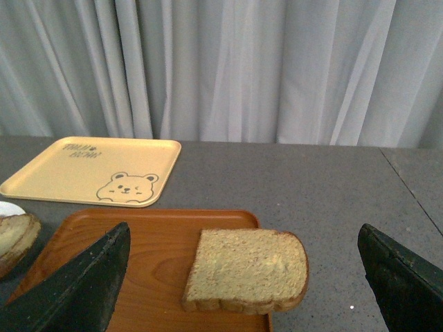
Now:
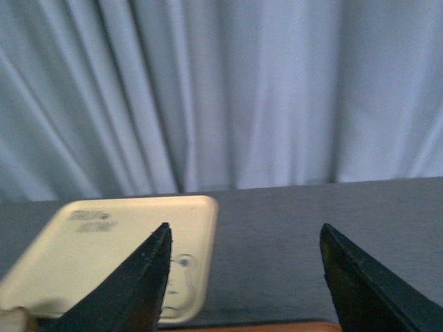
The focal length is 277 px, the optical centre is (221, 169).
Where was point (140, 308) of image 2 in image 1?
on the gripper
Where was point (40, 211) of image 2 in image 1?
[38, 142]
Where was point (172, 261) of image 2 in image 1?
[141, 177]
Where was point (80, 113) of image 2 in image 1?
[83, 63]
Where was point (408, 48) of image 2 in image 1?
[321, 39]
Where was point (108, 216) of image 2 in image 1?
[94, 148]
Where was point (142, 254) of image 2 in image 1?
on the gripper
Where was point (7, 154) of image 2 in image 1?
[18, 90]
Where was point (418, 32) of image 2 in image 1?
[326, 28]
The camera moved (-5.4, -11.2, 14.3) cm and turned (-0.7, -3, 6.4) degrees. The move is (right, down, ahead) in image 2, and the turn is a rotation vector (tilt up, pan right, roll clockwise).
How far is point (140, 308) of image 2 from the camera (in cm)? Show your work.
Same point in image 1: it moves with the camera, so can't triangulate
Estimated depth ~ 7.3 cm
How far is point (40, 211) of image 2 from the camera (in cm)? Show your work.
Same point in image 1: (38, 142)
Lens distortion: small
With the camera's turn undone = (38, 142) rotated by (0.7, 3, -6.4) degrees = (56, 159)
Disparity in y = 159 - 211 = -52 px
Pixels from centre = 159 - 169 = -10 px
Depth = (focal length * move down - pixels from centre * move ahead) / disparity = (277 * (-11.2) - (-10) * 14.3) / (-52) = (-3102.4 - (-143)) / (-52) = -2959.4 / (-52) = 56.9 cm
